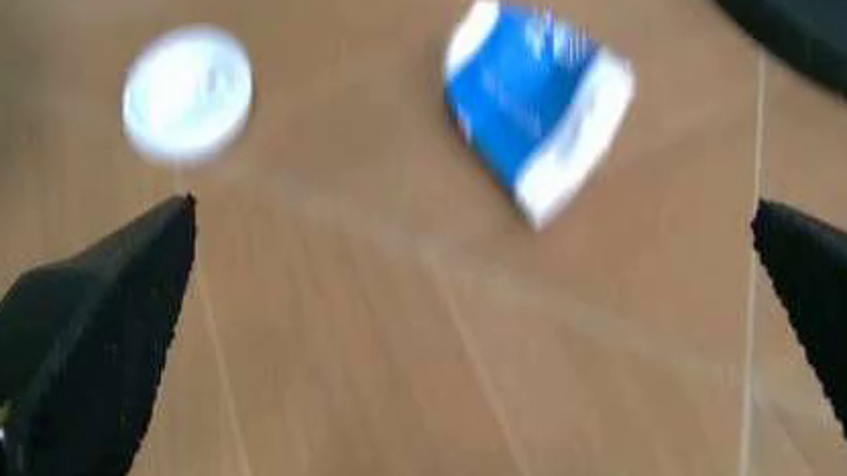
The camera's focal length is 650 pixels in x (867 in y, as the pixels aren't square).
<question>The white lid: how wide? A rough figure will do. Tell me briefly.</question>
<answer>Somewhere near 95 mm.</answer>
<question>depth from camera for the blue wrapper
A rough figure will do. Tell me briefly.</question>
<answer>450 mm from the camera.</answer>
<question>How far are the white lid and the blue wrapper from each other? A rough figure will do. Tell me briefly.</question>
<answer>Roughly 253 mm in a straight line.</answer>
